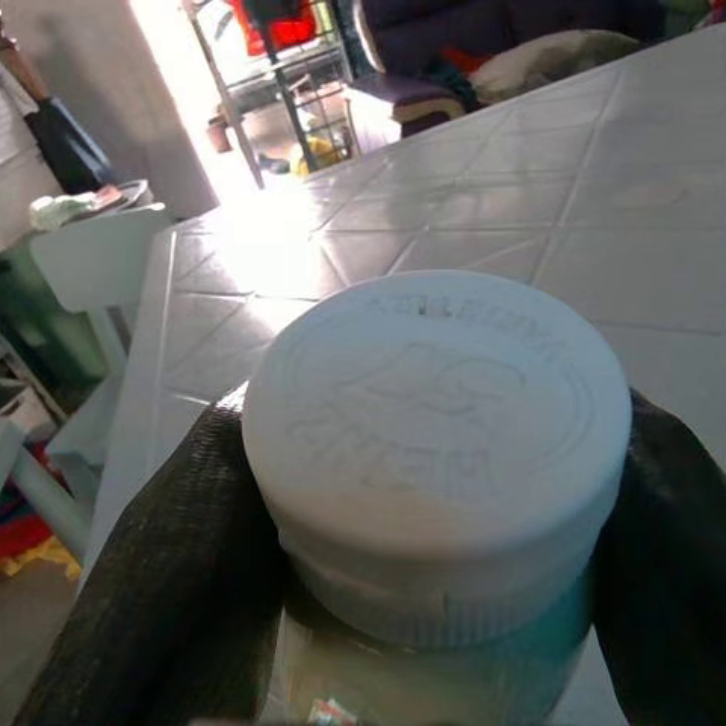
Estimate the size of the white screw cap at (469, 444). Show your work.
Actual span ≈ 3.9 cm
Opposite edges: (275, 521), (627, 382)
Span in the image = √((627 - 275)² + (521 - 382)²) = 378 px
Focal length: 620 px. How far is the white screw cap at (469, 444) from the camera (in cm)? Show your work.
Depth = focal length × actual span / span in the image = 620 × 3.9 / 378 = 6.4 cm
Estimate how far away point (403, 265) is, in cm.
44.3
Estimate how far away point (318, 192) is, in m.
0.64
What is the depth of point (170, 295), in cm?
51.8
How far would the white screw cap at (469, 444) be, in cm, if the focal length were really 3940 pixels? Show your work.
Depth = focal length × actual span / span in the image = 3940 × 3.9 / 378 = 40.7 cm
